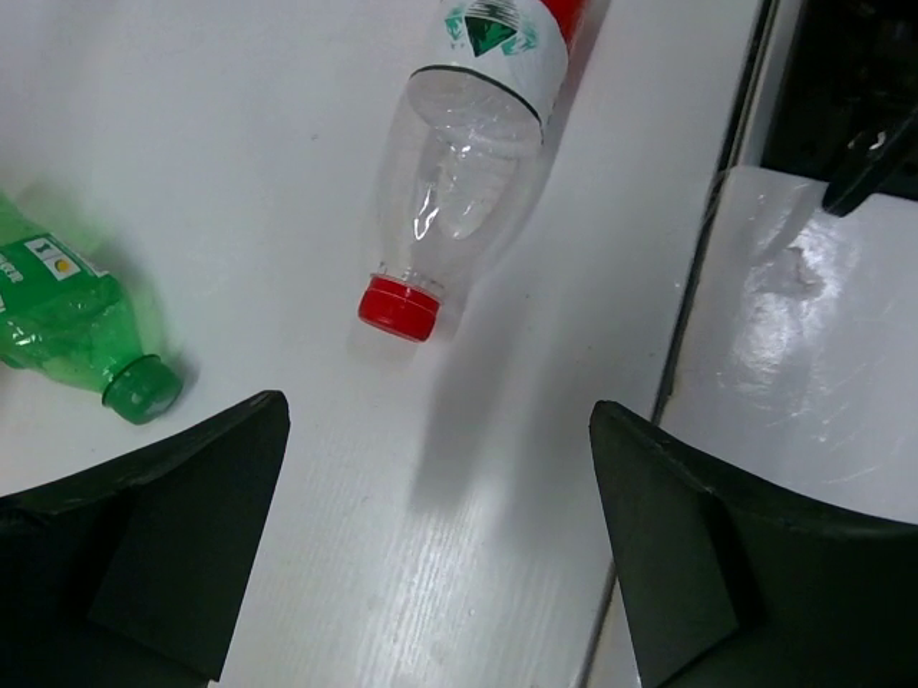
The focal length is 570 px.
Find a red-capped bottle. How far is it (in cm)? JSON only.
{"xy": [476, 106], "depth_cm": 22.6}
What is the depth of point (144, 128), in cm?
30.6
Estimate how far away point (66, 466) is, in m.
0.282
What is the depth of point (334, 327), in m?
0.269
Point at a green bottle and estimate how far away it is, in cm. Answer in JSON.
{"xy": [68, 328], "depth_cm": 25.2}
